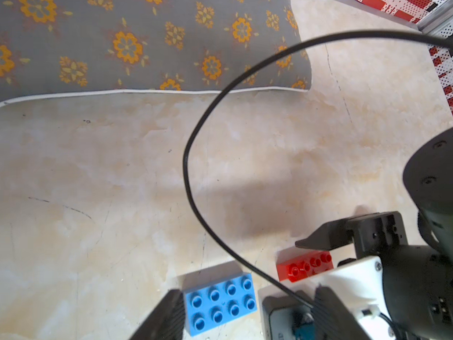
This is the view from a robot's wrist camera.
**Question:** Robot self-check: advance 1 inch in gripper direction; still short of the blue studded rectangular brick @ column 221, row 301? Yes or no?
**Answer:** yes

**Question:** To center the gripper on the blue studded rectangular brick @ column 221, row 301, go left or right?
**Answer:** left

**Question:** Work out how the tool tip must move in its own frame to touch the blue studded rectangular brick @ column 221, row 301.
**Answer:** 1.0 inches to the left, 4.6 inches down and 3.2 inches forward

